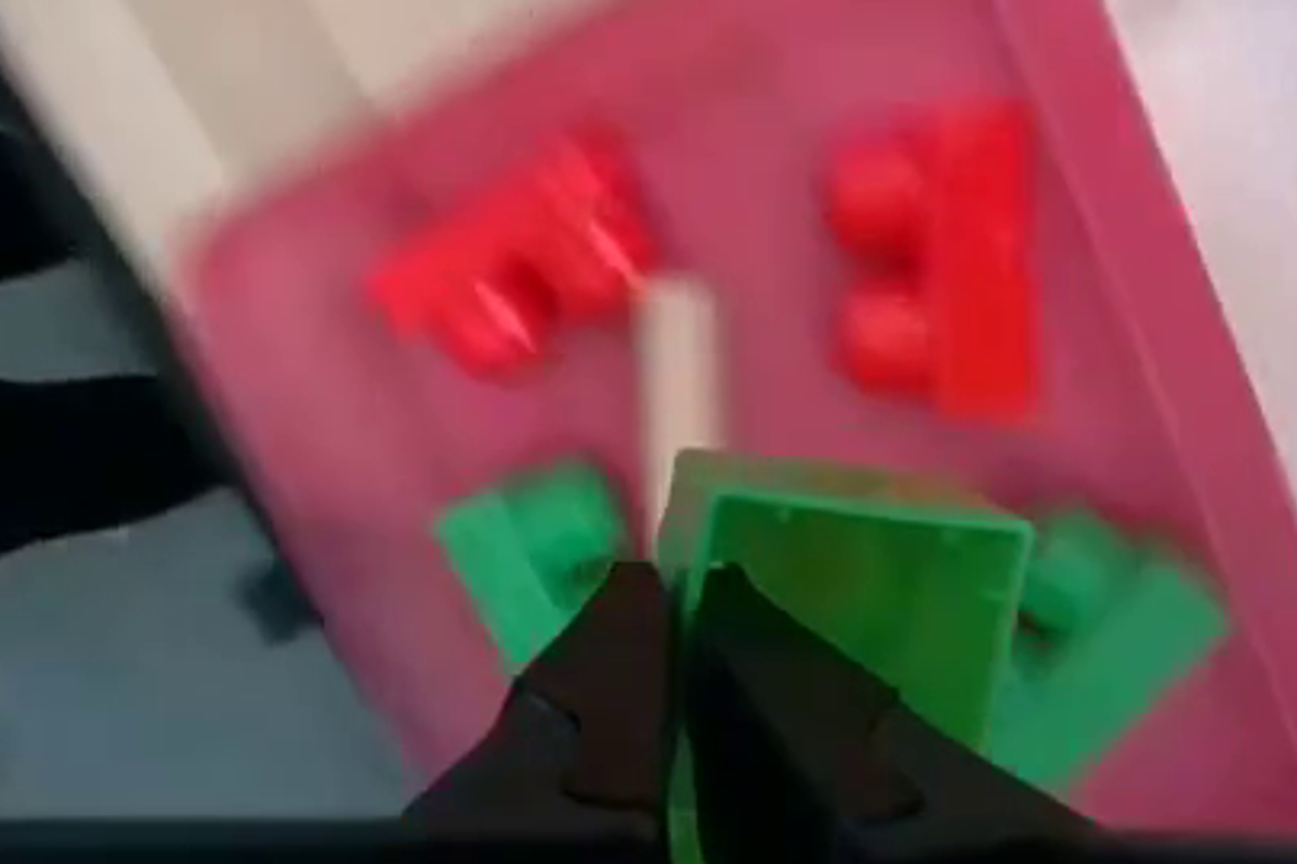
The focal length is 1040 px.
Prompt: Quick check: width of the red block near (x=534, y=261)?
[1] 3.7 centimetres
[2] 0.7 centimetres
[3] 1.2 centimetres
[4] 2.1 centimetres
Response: [1] 3.7 centimetres

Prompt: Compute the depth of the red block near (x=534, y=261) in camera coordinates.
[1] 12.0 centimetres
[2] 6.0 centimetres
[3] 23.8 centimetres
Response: [3] 23.8 centimetres

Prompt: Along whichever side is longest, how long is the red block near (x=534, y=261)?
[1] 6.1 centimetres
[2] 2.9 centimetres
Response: [1] 6.1 centimetres

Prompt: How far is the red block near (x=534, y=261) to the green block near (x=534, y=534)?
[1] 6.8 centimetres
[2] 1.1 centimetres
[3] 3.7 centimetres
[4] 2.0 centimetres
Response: [1] 6.8 centimetres

